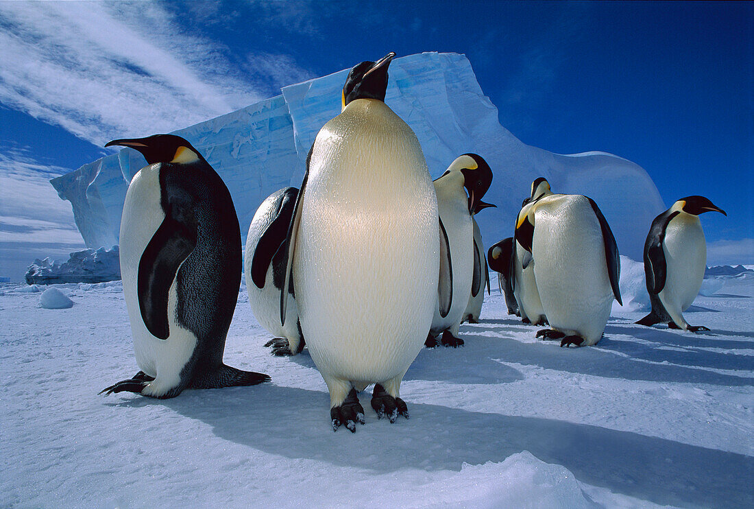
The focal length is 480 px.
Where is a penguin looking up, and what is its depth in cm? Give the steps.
Position in the image: (365, 252)
Opposite edges: (353, 430), (368, 62)
Span in pixels = √((368 − 353)² + (430 − 62)²) = 368 px
Actual span ≈ 108.0 cm
Depth = focal length × actual span / span in pixels = 480 × 108.0 / 368 = 140.9 cm
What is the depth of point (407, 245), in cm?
139.2
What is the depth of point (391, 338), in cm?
141.8
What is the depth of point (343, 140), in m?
1.414
